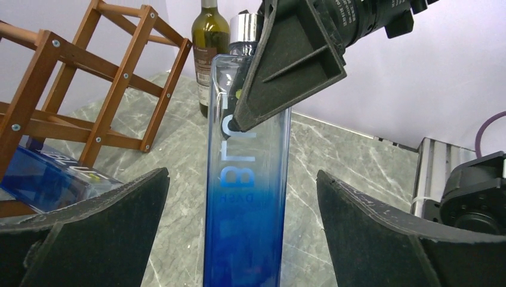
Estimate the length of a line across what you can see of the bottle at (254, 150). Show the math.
Physical size ≈ 6.0 cm
Edge pixels: (208, 149), (288, 152)
Size in the image = √((288 − 208)² + (152 − 149)²) = 80 px
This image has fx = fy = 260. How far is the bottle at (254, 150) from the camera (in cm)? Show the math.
Depth = focal length × physical size / size in the image = 260 × 6.0 / 80 = 19.5 cm
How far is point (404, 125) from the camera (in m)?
0.555
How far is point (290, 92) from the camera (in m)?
0.180
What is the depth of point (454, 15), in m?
0.419
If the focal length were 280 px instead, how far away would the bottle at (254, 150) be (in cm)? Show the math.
Depth = focal length × physical size / size in the image = 280 × 6.0 / 80 = 21.0 cm
